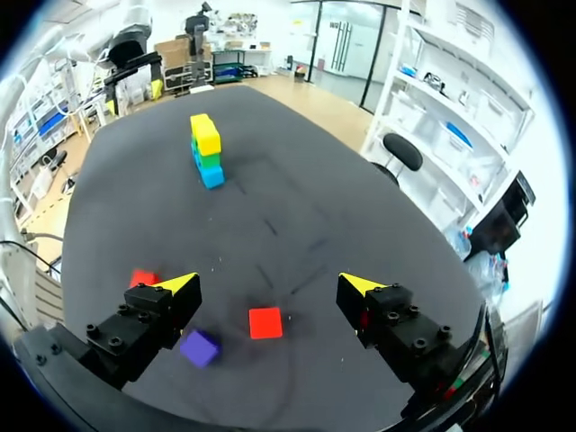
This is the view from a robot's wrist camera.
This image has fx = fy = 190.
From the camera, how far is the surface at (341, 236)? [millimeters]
265

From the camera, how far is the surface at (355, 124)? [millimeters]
2410

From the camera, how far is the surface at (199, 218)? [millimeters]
262

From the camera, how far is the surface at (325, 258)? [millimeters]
240

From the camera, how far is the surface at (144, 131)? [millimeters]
420

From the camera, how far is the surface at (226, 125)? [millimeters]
443

